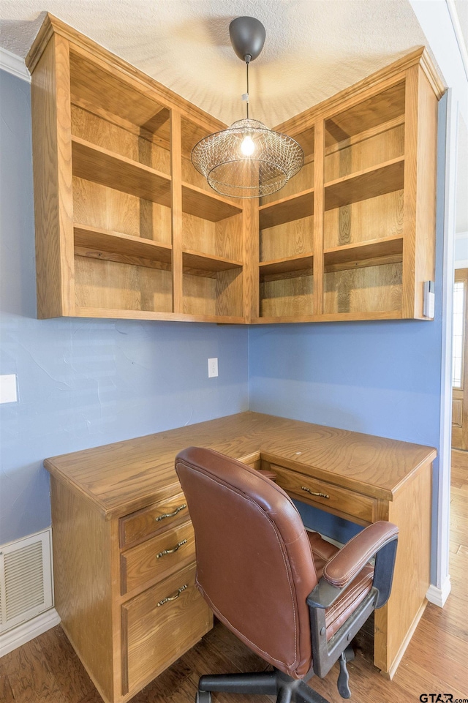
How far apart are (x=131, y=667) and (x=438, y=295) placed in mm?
1947

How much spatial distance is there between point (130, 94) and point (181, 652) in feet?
7.63

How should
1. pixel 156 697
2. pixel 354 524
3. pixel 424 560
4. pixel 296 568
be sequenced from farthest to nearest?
pixel 354 524 > pixel 424 560 > pixel 156 697 > pixel 296 568

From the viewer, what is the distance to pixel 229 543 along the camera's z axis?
945 millimetres

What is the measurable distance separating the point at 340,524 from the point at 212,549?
118 cm

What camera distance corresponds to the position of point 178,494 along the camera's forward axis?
128 cm

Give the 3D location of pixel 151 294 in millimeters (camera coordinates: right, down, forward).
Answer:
(-448, -311, 1829)

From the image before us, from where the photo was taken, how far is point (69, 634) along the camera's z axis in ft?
4.73

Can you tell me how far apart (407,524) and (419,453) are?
1.08 ft

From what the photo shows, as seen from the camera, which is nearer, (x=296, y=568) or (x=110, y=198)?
(x=296, y=568)

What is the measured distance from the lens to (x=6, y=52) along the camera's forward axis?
1.33m

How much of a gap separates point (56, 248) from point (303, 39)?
1219 millimetres

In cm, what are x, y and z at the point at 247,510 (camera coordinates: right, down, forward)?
(3, 39, 82)

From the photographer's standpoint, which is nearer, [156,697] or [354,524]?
[156,697]

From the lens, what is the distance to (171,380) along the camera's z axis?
6.39ft

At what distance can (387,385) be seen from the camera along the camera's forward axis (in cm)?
177

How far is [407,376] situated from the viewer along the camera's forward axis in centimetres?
170

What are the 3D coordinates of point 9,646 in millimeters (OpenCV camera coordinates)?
(-941, 1233, 1404)

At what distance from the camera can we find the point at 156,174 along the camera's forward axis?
151 cm

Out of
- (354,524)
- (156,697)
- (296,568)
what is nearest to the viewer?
(296,568)

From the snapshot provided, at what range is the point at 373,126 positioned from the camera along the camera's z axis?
172cm

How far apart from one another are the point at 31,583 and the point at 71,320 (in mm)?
1166

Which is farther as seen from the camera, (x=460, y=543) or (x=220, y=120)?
(x=460, y=543)
